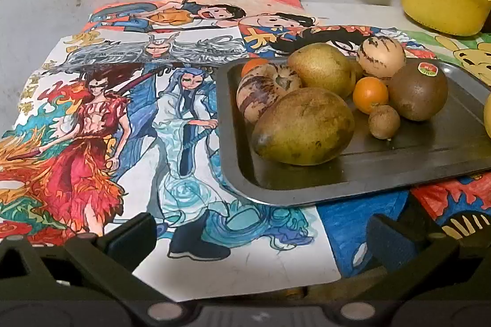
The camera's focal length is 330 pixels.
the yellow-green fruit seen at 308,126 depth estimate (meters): 0.198
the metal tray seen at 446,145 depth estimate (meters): 0.252
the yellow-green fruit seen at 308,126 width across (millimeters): 60
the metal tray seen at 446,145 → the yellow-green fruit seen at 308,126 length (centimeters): 14.3
